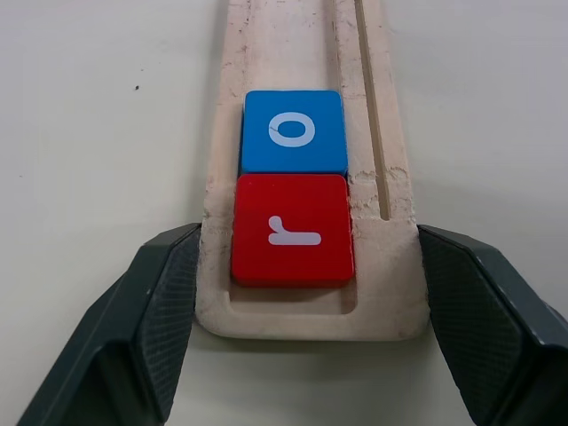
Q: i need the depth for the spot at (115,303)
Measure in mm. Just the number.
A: 62
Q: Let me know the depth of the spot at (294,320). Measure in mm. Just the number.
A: 89
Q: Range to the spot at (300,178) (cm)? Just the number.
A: 9.7
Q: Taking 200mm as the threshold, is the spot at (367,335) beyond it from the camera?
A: No.
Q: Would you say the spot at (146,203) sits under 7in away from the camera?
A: Yes.
